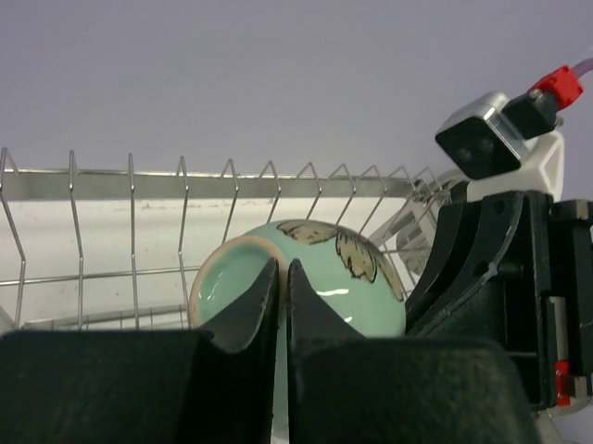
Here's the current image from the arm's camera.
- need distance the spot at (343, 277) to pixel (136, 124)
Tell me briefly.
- Close to 0.471 metres.
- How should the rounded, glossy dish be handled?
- Grip it gently but securely by the rim and avoid knocking it against anything hard, as it could chip.
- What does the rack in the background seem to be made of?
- It seems to be made of metal wire.
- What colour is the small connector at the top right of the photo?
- Red
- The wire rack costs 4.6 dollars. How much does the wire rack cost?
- The wire rack costs 4.6 dollars.
